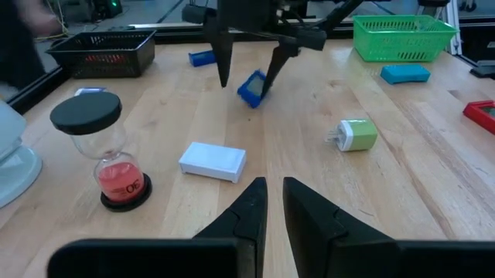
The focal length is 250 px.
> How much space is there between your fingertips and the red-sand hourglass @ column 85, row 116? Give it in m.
Roughly 0.141 m
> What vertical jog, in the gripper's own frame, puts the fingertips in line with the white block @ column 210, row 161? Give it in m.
Down 0.048 m
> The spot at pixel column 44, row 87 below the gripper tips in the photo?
No
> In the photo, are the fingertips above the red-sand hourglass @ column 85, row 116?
No
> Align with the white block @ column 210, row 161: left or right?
Left
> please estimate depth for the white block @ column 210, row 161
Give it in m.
Roughly 0.249 m
